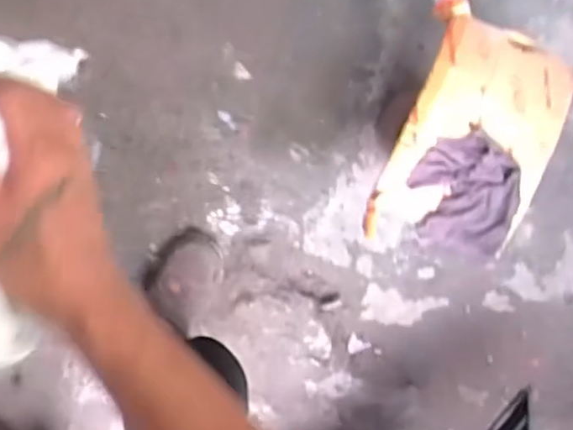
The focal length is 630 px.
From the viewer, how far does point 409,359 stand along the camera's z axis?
124.9 cm

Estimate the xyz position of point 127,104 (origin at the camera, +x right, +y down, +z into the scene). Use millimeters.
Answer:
(-281, -195, 1088)

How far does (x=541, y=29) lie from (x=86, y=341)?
109.1cm

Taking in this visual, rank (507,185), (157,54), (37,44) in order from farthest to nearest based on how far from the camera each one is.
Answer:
(157,54)
(507,185)
(37,44)

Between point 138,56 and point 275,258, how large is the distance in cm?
43.5

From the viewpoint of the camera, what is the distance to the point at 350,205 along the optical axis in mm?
1172

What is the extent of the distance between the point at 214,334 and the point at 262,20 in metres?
0.575

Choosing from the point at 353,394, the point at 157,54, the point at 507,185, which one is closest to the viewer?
the point at 507,185

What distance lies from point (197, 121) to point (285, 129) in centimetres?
16.0

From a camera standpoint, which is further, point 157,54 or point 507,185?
point 157,54

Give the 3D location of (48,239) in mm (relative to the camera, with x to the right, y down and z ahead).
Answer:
(-129, 13, 336)

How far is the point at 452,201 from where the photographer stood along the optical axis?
3.229 feet

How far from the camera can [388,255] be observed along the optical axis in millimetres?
1199

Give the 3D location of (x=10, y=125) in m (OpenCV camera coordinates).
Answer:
(-0.152, -0.049, 0.335)

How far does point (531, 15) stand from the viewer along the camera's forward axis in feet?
3.883

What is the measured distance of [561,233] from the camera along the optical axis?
123.8 centimetres

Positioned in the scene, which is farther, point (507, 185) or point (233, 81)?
point (233, 81)

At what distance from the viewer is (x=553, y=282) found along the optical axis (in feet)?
4.189

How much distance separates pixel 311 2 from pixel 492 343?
74.0cm

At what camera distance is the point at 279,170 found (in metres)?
1.148

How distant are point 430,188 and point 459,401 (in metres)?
0.512

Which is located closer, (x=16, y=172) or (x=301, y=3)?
(x=16, y=172)

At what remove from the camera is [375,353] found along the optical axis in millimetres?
1238
